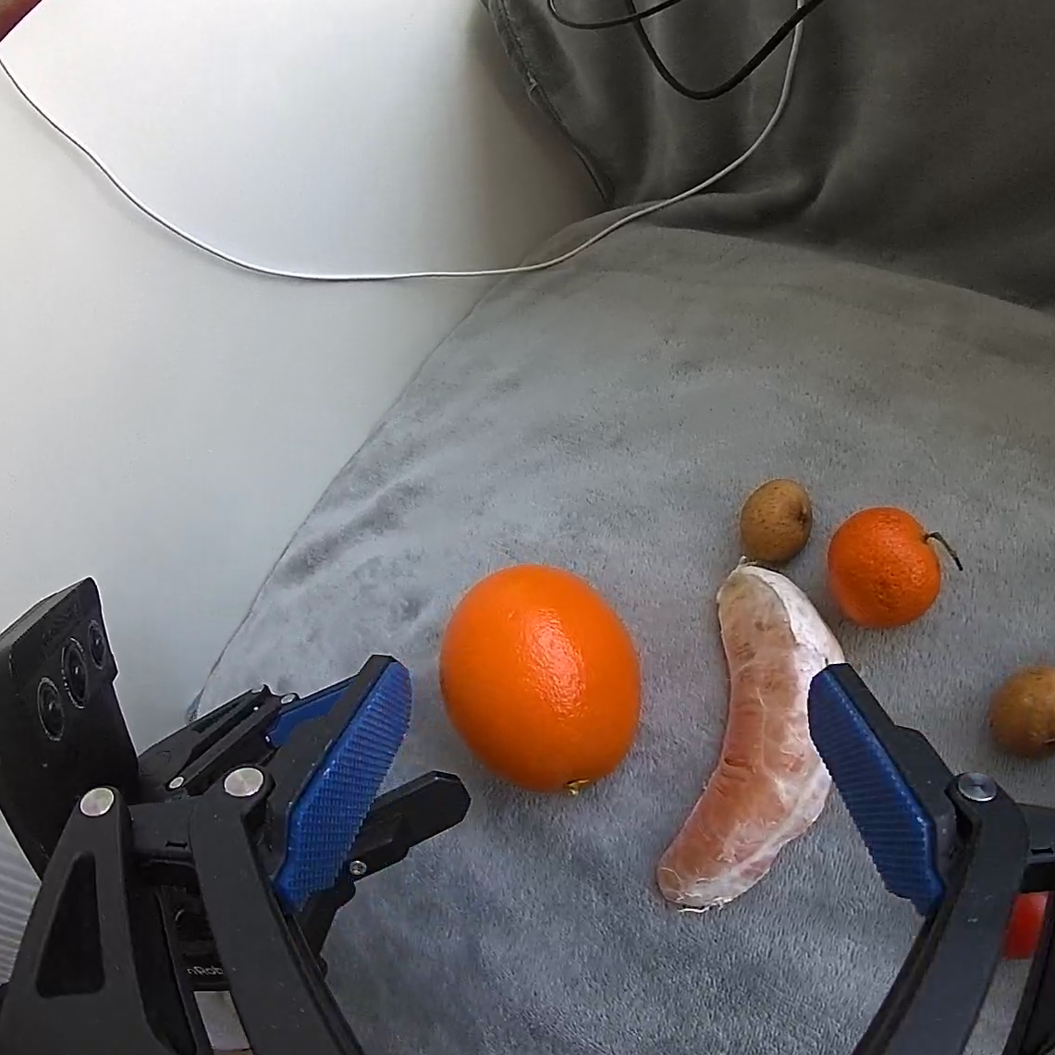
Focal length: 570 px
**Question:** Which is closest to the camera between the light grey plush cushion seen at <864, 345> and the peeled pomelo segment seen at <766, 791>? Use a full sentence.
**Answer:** Out of the light grey plush cushion seen at <864, 345> and the peeled pomelo segment seen at <766, 791>, closest to the camera is the peeled pomelo segment.

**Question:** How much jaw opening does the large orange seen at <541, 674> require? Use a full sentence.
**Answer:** Edge to edge, the large orange seen at <541, 674> spans 6.1 cm.

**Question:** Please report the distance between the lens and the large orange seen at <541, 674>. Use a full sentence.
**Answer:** The z-distance from the camera to the large orange seen at <541, 674> is 15.2 cm.

